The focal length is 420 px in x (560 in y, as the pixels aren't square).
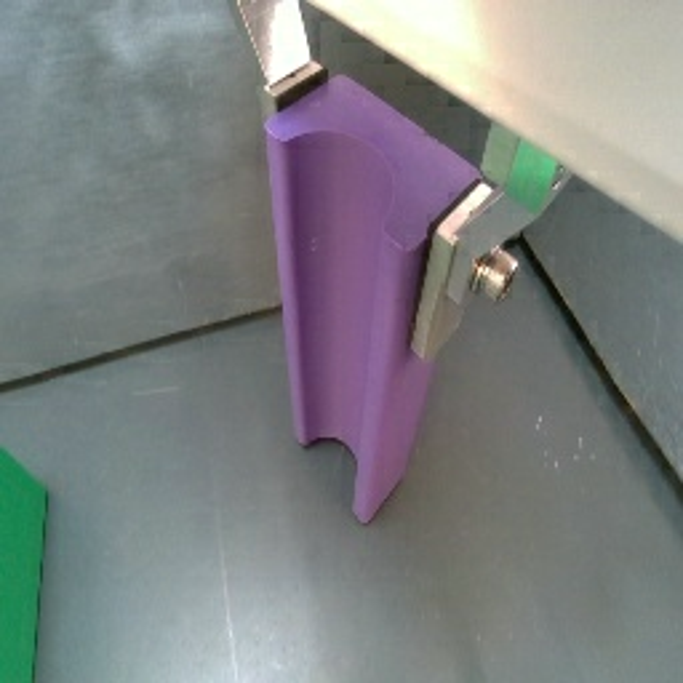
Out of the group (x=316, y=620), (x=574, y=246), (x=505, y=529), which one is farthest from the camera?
(x=574, y=246)

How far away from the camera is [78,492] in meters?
0.239

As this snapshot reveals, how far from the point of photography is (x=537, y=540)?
0.224 meters

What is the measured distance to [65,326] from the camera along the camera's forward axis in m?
0.267

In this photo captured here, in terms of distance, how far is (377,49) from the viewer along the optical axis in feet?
0.929

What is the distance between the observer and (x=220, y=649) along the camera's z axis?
0.660ft

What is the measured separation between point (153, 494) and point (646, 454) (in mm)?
290

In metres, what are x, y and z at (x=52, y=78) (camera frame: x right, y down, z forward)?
(-0.169, -0.120, 0.248)

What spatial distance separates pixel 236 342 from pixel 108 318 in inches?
3.27

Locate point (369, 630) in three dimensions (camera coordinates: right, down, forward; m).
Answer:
(0.018, 0.106, 0.205)

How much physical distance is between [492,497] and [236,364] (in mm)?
171

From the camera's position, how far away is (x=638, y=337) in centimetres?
25.6

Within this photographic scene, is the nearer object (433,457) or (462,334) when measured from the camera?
(433,457)

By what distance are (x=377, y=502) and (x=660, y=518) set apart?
15.9cm

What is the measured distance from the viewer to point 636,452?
0.811 feet

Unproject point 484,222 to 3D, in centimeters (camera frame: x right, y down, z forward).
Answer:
(3.7, -2.3, 10.3)

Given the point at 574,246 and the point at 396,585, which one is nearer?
the point at 396,585

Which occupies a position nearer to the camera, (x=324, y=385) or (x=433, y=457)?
(x=324, y=385)

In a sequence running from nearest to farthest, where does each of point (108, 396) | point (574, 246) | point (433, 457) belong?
point (433, 457)
point (108, 396)
point (574, 246)

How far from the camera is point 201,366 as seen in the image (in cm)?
27.9

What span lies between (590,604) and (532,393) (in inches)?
3.75

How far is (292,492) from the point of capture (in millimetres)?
238

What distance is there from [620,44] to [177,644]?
0.765 ft
